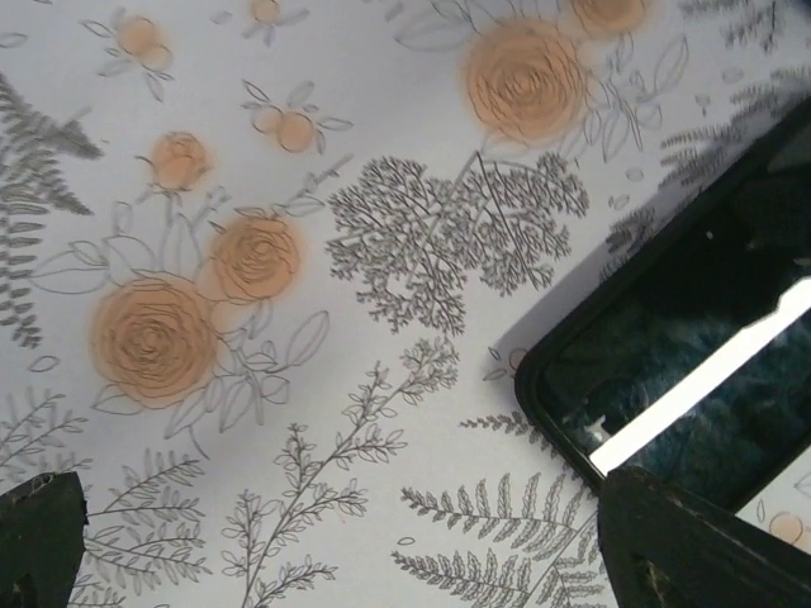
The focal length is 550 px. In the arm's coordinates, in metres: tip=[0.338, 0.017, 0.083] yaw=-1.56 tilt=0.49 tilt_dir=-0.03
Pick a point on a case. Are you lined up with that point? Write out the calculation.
Case: at (726, 317)
Going straight down, the gripper lands at: (334, 425)
Gap right in the picture ≈ 0.122 m
Gap up in the picture ≈ 0.032 m
Picture right, in the arm's axes = (cos(yaw), sin(yaw)) = (cos(-1.56), sin(-1.56)) = (0.011, -1.000)
Picture up, in the arm's axes = (-sin(yaw), cos(yaw)) = (1.000, 0.011)
Move = gap right × picture right + gap up × picture up = 0.122 × (0.011, -1.000) + 0.032 × (1.000, 0.011) = (0.033, -0.122) m
Target = tip + move = (0.338, 0.017) + (0.033, -0.122) = (0.371, -0.105) m
Length of the move = √(0.033² + (-0.122)²) = 0.126 m
Lined up (within 0.02 m)? 0.126 ≥ 0.02, so no
